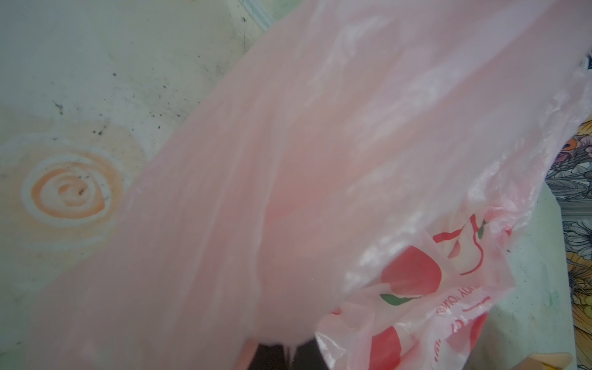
How much farther pixel [233, 43] is than pixel [68, 255] from the camera: 0.059 m.
Looking at pixel [105, 147] and pixel [218, 80], what sits nearer the lens is pixel [105, 147].
Along the camera's viewing axis, pixel [445, 309] is 0.144 m out.
Measured from the camera, pixel [134, 32] is 0.124 m away.
The picture puts pixel [84, 80] at a depth of 0.110 m.
Pixel [233, 43] and pixel [84, 80] are 0.093 m apart.
